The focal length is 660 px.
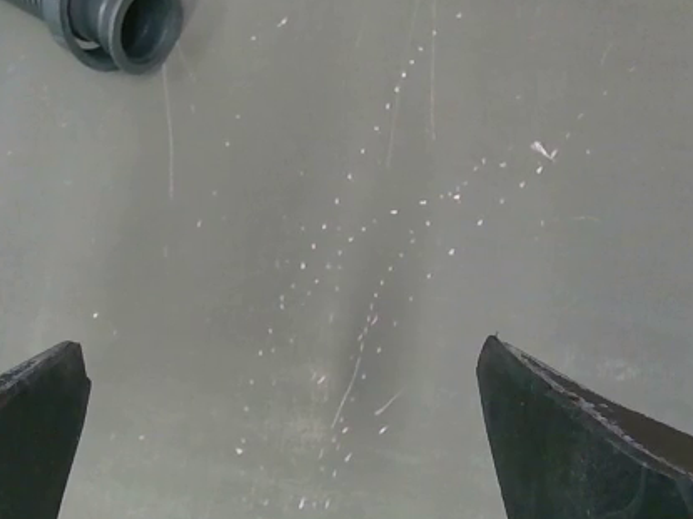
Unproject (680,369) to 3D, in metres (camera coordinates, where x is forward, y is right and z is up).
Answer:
(0.319, 0.158, -0.052)

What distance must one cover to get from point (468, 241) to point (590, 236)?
6.0 centimetres

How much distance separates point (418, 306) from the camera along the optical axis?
1.114ft

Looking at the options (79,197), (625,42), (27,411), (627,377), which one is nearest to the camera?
(27,411)

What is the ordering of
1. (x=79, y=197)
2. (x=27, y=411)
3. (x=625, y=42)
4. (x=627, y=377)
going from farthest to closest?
(x=79, y=197) → (x=625, y=42) → (x=627, y=377) → (x=27, y=411)

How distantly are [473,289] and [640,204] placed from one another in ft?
0.302

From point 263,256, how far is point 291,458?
0.107 metres

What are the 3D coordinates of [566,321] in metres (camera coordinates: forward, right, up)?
(0.329, 0.108, -0.031)

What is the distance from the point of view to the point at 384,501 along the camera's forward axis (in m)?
0.325

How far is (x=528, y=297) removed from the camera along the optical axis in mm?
334

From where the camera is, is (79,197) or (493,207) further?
(79,197)

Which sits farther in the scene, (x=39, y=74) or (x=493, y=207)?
(x=39, y=74)

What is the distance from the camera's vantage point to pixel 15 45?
0.397 m

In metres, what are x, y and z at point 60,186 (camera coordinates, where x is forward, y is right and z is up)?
(0.376, -0.169, 0.043)

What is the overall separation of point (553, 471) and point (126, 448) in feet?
0.947

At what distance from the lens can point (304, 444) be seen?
33.4 centimetres

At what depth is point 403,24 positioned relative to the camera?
367 mm

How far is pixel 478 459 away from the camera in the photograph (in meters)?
0.323

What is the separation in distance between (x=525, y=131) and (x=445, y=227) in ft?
0.216

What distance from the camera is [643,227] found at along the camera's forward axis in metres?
0.332

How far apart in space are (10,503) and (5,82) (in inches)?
14.28

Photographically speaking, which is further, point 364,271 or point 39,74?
point 39,74

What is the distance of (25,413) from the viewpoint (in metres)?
0.110
